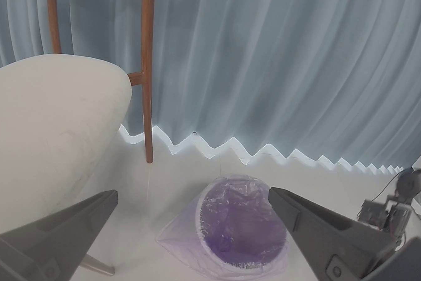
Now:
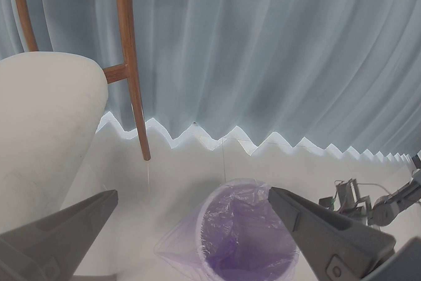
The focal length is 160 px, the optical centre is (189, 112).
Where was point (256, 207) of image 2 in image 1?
[248, 198]
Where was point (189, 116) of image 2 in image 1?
[189, 125]
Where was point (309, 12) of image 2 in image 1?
[296, 35]
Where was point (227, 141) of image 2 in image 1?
[224, 151]
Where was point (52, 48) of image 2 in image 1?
[74, 53]
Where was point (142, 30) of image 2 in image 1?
[154, 46]
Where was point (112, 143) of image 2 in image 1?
[117, 147]
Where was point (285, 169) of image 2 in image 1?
[278, 177]
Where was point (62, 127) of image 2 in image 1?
[104, 106]
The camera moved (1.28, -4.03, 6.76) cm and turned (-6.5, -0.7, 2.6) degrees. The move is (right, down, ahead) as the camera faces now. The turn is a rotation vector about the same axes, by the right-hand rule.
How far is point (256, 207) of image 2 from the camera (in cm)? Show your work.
Match in image 1: (248, 198)
Lens distortion: too large to triangulate
Estimated depth ≈ 29.2 cm
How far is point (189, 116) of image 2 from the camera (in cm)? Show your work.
Match in image 1: (189, 125)
Lens distortion: small
Corrected for the turn = (189, 125) rotated by (6.5, 0.7, -2.6) degrees = (191, 107)
Parallax in y = 107 - 116 = -9 px, too small to triangulate
Estimated depth ≈ 66.5 cm
